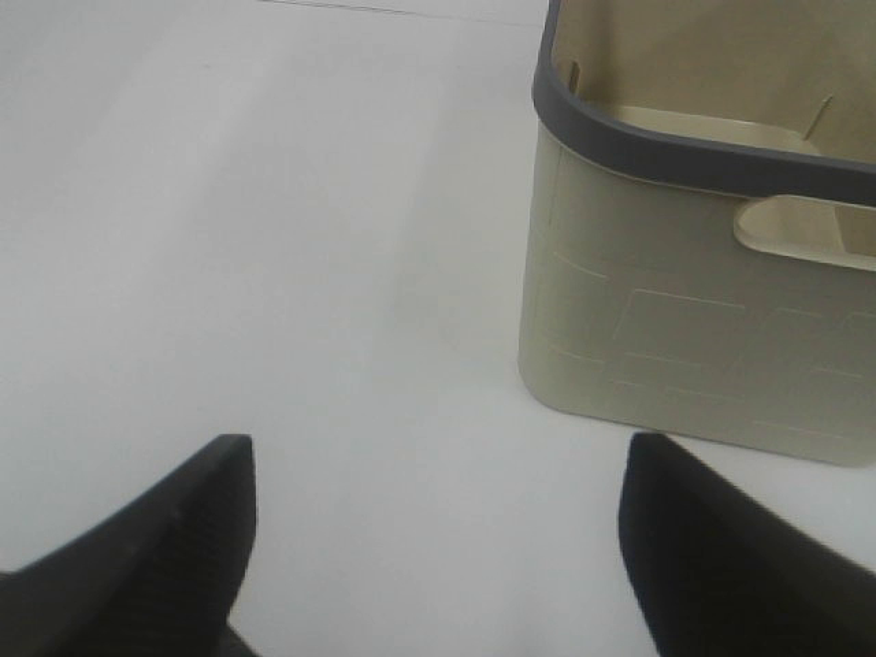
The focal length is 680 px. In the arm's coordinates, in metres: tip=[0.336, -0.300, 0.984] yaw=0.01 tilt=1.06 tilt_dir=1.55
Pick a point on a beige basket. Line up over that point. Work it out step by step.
Beige basket: at (659, 329)
Spot straight below the gripper: below the image
Error right in the image ≈ 0.111 m
Error up in the image ≈ 0.137 m
Image right, in the arm's axes = (cos(yaw), sin(yaw)) = (cos(0.01), sin(0.01)) = (1.000, 0.010)
Image up, in the arm's axes = (-sin(yaw), cos(yaw)) = (-0.010, 1.000)
Move = error right · image right + error up · image up = 0.111 · (1.000, 0.010) + 0.137 · (-0.010, 1.000) = (0.110, 0.138) m
Goal = tip + move = (0.336, -0.300) + (0.110, 0.138) = (0.446, -0.162) m
Length of the move = √(0.110² + 0.138²) = 0.176 m
Lined up before moving (within 0.02 m)? 0.176 ≥ 0.02, so no
